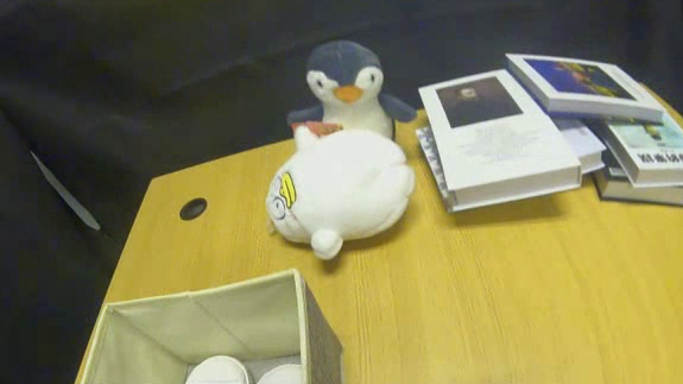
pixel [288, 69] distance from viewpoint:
72.8 cm
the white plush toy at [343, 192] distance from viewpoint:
45.5 cm
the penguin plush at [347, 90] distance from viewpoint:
50.4 cm
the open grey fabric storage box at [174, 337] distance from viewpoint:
32.7 cm
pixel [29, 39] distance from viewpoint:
58.0 cm
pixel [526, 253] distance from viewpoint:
42.7 cm
